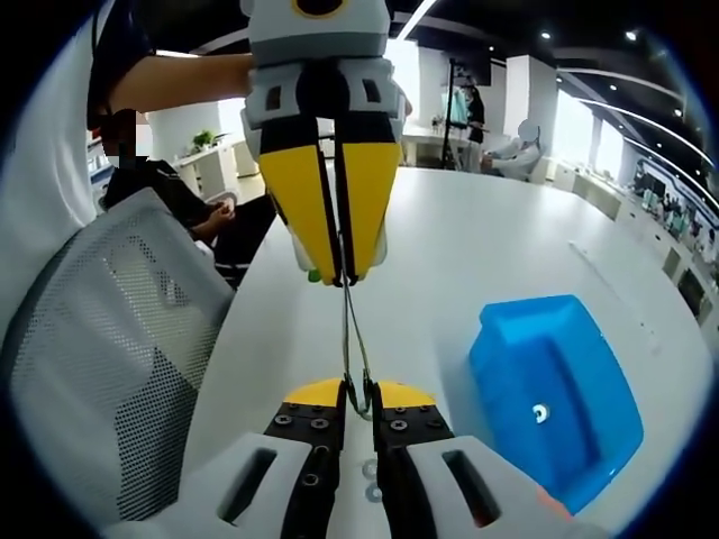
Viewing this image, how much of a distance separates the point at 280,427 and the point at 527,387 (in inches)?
7.50

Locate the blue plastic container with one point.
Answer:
(583, 372)

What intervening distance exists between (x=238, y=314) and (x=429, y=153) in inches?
107.34

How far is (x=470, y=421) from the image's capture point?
0.14 metres

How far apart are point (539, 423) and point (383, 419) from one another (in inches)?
5.96

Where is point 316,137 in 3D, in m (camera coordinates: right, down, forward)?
(-0.017, -0.051, 0.077)

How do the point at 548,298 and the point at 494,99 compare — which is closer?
the point at 548,298

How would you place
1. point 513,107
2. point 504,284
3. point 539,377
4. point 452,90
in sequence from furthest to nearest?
point 513,107 → point 452,90 → point 504,284 → point 539,377

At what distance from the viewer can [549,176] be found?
9.227 ft

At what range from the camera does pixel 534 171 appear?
65.00 inches

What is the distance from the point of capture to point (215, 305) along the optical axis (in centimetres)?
22.5

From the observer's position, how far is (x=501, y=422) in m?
0.12

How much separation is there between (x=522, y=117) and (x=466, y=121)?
264.9 centimetres

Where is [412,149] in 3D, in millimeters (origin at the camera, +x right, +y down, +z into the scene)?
(609, -1477, 2508)

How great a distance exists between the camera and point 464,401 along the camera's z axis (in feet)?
0.49

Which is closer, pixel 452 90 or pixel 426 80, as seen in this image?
pixel 452 90

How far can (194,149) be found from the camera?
2.47m

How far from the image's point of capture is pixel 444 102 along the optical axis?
152.6 centimetres
